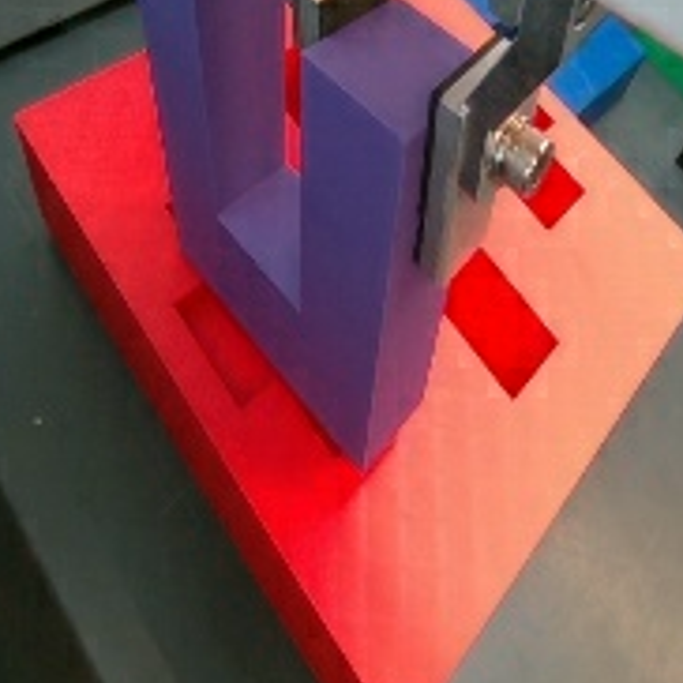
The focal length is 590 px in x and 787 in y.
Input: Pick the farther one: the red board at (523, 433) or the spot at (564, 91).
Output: It would be the spot at (564, 91).
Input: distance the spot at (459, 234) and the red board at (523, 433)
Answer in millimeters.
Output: Somewhere around 114 mm.
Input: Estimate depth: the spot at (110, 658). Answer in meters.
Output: About 0.216 m.
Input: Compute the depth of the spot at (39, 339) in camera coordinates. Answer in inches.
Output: Estimated at 10.2 in.
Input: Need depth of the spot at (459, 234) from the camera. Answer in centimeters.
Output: The camera is 12.8 cm from the spot at (459, 234).
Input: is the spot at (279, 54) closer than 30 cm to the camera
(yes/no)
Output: yes
